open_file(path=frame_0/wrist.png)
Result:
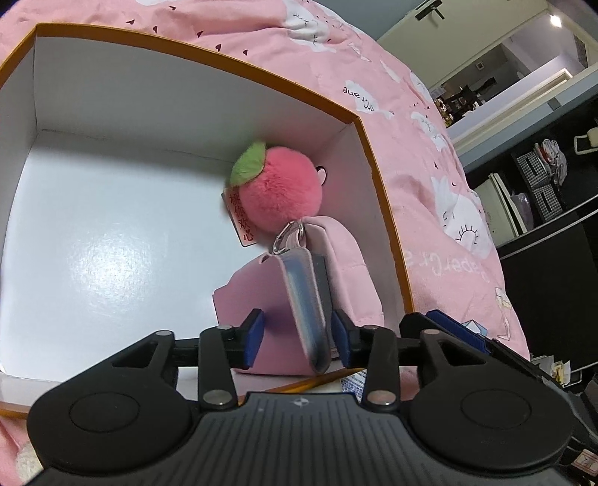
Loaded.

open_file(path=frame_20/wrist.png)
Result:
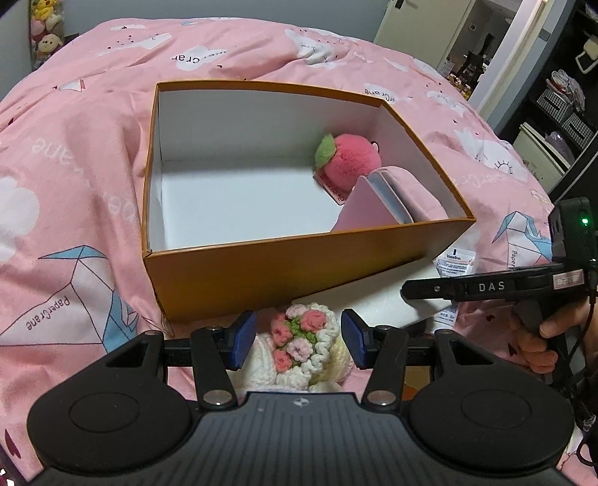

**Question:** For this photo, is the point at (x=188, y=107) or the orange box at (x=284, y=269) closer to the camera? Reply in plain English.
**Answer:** The closer one is the orange box at (x=284, y=269).

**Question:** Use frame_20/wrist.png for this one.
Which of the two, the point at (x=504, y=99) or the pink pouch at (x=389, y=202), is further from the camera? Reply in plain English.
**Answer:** My answer is the point at (x=504, y=99).

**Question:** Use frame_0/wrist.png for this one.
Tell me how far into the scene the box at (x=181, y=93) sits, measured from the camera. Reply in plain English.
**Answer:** The depth is 18.2 cm.

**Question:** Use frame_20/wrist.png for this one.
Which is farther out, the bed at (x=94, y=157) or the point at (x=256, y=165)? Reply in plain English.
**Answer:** The point at (x=256, y=165), it's more distant.

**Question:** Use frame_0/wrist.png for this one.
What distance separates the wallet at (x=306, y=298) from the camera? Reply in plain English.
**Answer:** It's 14.8 cm away.

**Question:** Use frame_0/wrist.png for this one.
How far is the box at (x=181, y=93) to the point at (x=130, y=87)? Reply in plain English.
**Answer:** Close to 4.3 cm.

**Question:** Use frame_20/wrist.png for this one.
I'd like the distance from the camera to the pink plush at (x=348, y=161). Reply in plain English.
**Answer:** Somewhere near 34.0 cm.

